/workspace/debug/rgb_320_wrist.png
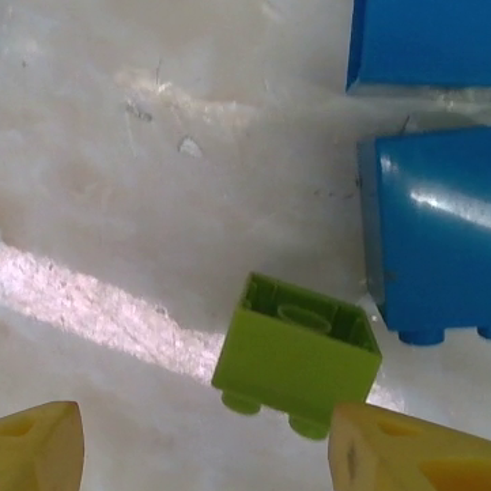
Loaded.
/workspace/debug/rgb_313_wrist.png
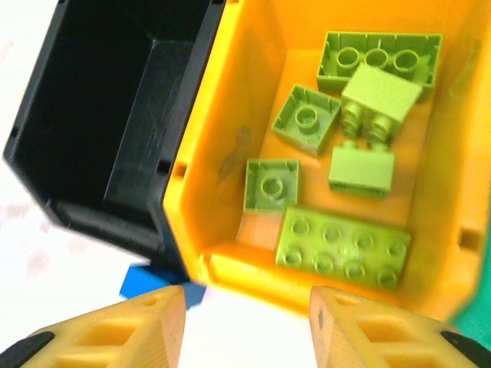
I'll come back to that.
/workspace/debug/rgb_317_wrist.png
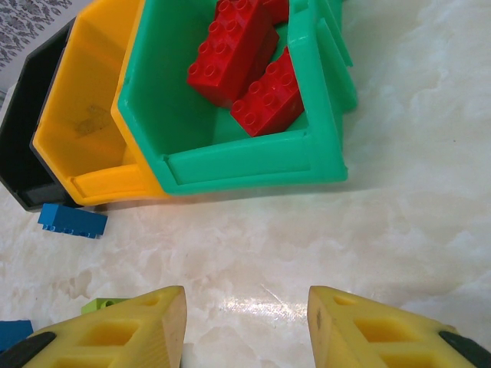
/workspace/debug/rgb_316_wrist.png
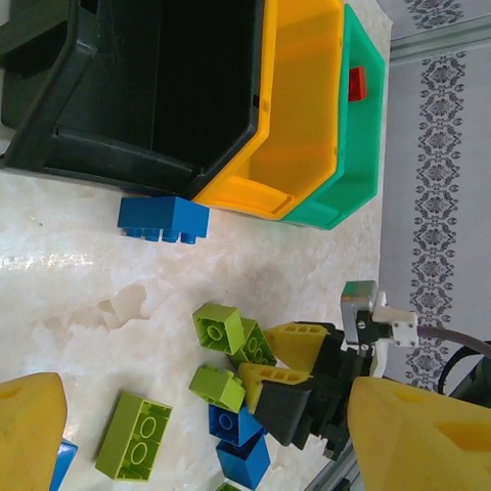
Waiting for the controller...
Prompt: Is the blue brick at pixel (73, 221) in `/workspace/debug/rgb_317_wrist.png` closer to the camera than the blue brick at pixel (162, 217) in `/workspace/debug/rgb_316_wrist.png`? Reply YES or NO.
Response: NO

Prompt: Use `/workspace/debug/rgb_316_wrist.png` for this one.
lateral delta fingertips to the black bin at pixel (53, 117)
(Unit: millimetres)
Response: Left by 61 mm

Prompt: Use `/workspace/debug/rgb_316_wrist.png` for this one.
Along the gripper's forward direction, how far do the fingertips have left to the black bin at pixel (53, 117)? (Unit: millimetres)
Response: 95 mm

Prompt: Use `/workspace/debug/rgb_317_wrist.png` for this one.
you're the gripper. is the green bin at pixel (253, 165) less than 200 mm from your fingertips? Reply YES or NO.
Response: YES

